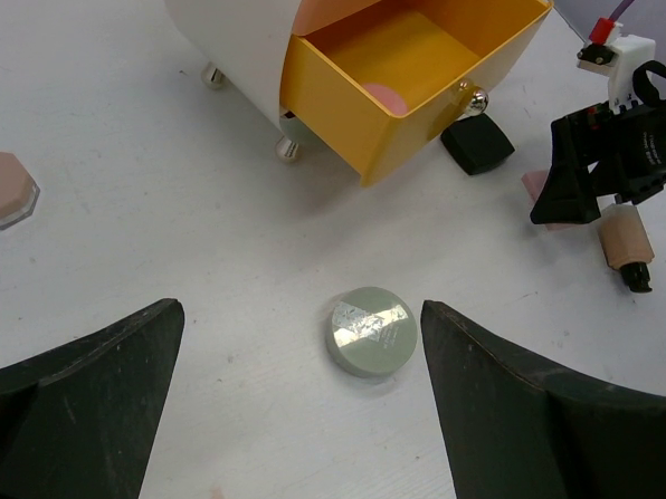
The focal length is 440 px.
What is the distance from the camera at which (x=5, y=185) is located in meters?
0.361

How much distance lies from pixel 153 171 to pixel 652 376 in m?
0.537

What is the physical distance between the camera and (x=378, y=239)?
448 mm

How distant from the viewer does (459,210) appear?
486 mm

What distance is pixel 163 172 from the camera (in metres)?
0.430

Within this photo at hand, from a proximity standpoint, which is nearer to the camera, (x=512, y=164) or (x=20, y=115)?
(x=20, y=115)

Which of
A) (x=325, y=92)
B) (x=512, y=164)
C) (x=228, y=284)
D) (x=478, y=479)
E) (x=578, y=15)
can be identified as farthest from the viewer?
(x=578, y=15)

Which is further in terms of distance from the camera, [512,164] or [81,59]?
[512,164]

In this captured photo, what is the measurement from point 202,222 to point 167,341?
0.968 ft

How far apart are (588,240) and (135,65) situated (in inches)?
21.48

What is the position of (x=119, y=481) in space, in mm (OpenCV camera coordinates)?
(-51, 56, 101)

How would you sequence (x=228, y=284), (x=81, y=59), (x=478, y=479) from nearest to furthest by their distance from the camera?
1. (x=478, y=479)
2. (x=228, y=284)
3. (x=81, y=59)

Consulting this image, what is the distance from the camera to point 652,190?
42.2 cm

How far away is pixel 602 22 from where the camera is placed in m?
0.401

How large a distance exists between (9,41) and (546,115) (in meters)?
0.644

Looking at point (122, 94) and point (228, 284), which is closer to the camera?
point (228, 284)

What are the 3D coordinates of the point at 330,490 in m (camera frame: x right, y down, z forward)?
(-0.002, 0.188, 0.336)

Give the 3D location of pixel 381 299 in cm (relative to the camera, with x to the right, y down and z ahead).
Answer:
(4.2, 4.4, 38.7)

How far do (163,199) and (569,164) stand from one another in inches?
15.03

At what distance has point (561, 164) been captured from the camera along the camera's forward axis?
422 millimetres

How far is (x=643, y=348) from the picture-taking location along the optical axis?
45.5cm

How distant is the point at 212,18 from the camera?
351 mm

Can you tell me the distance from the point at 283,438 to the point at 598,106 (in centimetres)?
39.9
